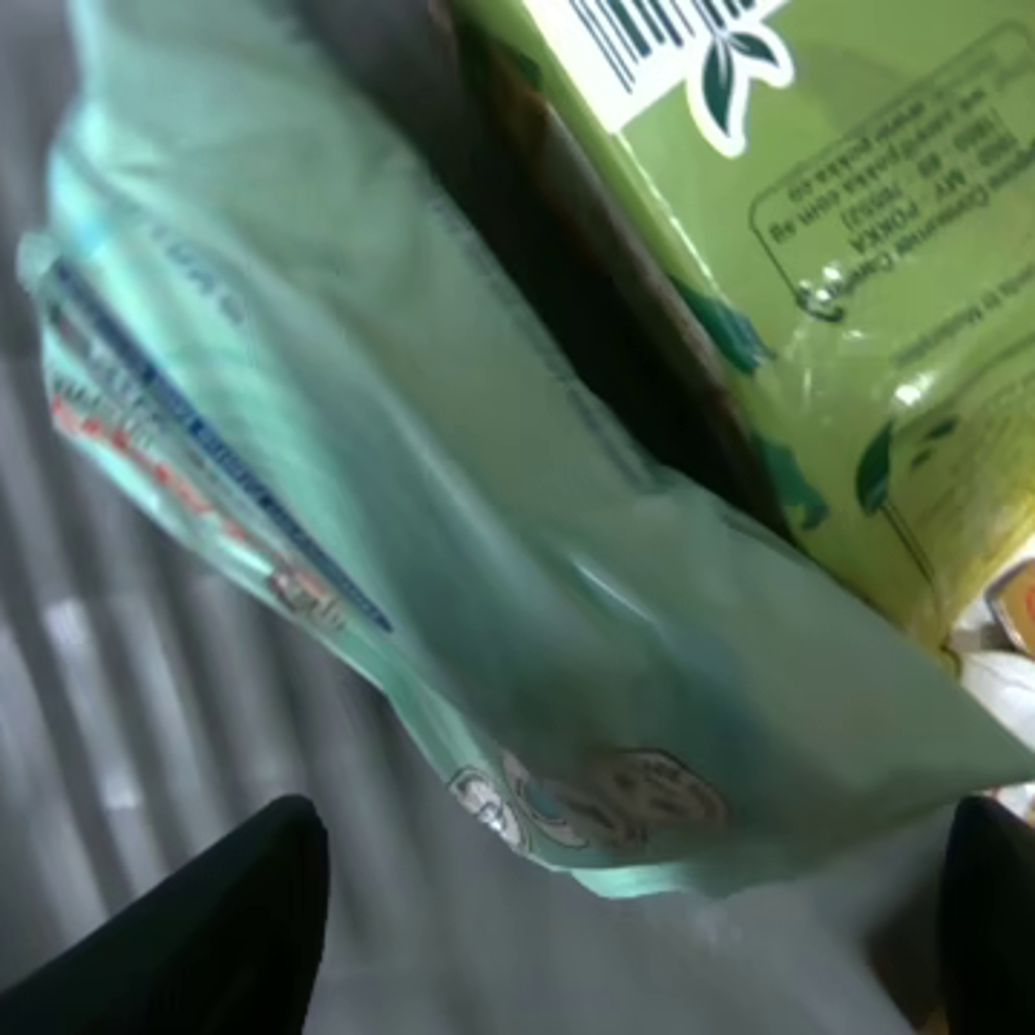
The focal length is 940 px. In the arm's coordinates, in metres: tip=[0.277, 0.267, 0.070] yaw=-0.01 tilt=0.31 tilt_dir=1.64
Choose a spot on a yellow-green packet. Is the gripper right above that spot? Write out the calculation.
Yellow-green packet: at (901, 320)
Going straight down, the gripper lands at: (617, 697)
Gap right in the picture ≈ 0.025 m
Gap up in the picture ≈ 0.053 m
Picture right, in the arm's axes = (cos(yaw), sin(yaw)) = (cos(-0.01), sin(-0.01)) = (1.000, -0.010)
Picture up, in the arm's axes = (-sin(yaw), cos(yaw)) = (0.010, 1.000)
Move = gap right · picture right + gap up · picture up = 0.025 · (1.000, -0.010) + 0.053 · (0.010, 1.000) = (0.026, 0.053) m
New position = tip + move = (0.277, 0.267) + (0.026, 0.053) = (0.303, 0.320) m
Distance to move = √(0.026² + 0.053²) = 0.059 m
Lined up (within 0.02 m)? 0.059 ≥ 0.02, so no
